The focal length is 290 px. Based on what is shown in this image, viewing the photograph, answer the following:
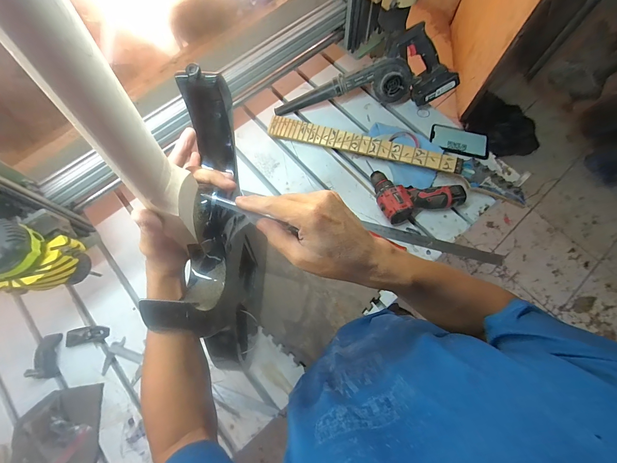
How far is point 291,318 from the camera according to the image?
629 mm

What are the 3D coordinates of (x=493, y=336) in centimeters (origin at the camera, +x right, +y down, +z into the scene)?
(20.8, 11.8, 32.3)

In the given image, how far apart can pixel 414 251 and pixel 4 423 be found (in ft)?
3.060

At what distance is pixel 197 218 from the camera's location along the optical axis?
0.317 meters

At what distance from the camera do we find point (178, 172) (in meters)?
0.287

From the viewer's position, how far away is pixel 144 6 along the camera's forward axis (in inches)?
53.54

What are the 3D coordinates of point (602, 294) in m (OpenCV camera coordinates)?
(1.428, 0.307, 1.395)

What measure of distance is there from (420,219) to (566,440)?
1.851ft

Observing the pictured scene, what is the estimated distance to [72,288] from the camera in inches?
26.11

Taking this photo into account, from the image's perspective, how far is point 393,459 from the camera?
0.685 ft

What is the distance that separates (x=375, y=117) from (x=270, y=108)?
0.300m

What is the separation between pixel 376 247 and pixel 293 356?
40.9 cm

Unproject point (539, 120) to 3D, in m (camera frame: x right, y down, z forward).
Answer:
(1.422, -0.686, 1.772)

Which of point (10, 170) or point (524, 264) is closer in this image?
point (10, 170)

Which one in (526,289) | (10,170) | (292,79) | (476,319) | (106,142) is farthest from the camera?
(526,289)

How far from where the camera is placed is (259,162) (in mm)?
773

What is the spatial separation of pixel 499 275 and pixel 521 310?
4.305 feet

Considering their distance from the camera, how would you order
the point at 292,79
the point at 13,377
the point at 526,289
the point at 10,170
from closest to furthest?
1. the point at 10,170
2. the point at 13,377
3. the point at 292,79
4. the point at 526,289

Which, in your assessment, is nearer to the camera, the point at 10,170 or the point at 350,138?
the point at 10,170

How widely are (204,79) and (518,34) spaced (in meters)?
1.486

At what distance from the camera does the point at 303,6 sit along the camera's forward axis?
0.971 meters

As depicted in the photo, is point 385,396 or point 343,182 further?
point 343,182

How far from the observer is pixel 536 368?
0.741ft
